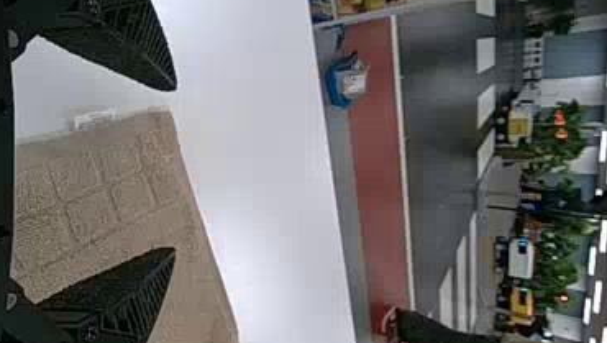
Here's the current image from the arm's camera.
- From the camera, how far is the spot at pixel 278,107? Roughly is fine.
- 38 centimeters.
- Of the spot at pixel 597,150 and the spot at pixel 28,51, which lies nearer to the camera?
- The spot at pixel 28,51.
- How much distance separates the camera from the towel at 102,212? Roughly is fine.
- 24 centimeters.
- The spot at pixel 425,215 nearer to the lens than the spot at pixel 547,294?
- Yes.
